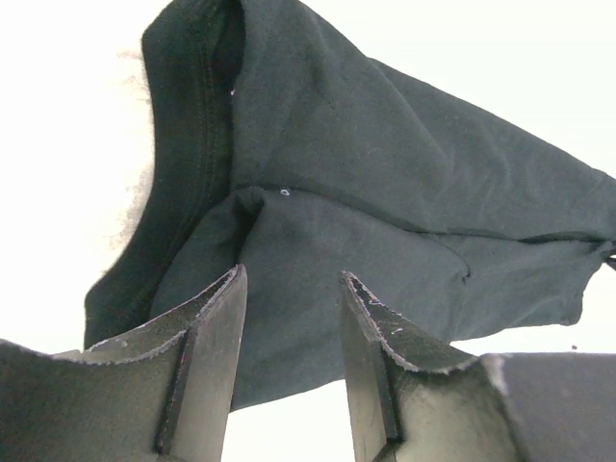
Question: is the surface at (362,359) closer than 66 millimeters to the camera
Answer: No

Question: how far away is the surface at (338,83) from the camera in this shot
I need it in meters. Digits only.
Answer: 0.182

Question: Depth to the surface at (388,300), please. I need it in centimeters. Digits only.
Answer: 28.6

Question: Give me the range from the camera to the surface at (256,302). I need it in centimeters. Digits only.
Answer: 21.7

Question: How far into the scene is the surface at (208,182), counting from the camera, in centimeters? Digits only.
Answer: 17.9

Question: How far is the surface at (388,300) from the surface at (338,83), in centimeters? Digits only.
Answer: 16.8

